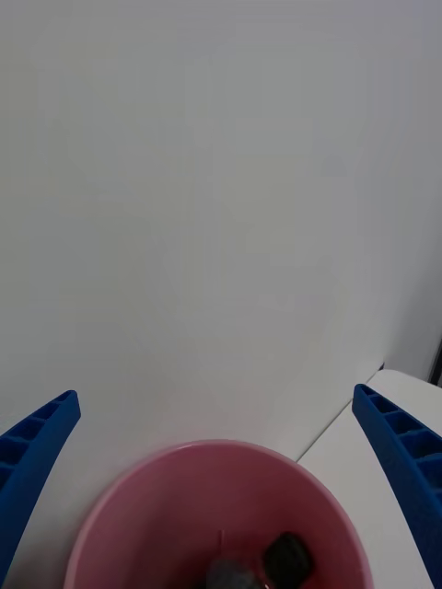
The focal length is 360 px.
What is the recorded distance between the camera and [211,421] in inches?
12.28

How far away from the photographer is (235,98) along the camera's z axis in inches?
8.55

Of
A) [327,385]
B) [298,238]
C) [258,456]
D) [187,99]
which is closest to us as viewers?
[187,99]

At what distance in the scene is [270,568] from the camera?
10.67 inches

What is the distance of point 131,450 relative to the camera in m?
0.247

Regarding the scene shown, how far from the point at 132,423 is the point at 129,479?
0.037m

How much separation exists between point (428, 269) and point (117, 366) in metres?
0.707

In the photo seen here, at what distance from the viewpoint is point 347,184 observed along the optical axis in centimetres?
36.4

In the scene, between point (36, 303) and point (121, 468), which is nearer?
point (36, 303)

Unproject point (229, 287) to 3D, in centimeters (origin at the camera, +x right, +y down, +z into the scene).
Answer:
(0.8, -0.7, 27.2)

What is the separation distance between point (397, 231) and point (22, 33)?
0.514m

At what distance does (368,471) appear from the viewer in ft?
1.673

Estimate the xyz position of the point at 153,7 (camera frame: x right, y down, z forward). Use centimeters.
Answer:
(-3.0, -13.2, 16.4)

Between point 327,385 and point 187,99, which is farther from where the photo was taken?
point 327,385

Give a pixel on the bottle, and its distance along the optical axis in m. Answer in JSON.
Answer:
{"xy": [277, 563], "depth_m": 0.267}

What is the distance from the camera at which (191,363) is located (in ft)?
0.876

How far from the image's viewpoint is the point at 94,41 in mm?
150

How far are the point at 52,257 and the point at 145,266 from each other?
0.179 ft
